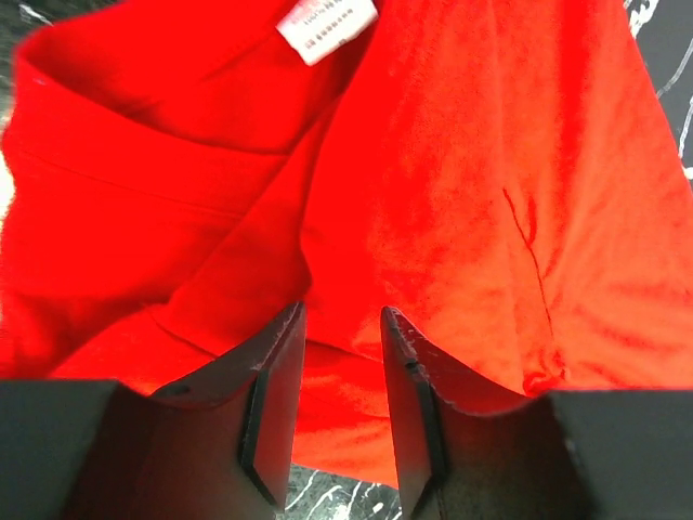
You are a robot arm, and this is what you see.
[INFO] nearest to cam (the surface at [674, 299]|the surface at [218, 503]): The surface at [218, 503]
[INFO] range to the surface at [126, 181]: 130 millimeters
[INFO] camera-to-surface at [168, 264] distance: 146 millimeters
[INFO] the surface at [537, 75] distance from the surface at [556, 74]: 10 millimeters
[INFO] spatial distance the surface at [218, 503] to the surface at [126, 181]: 102 millimeters
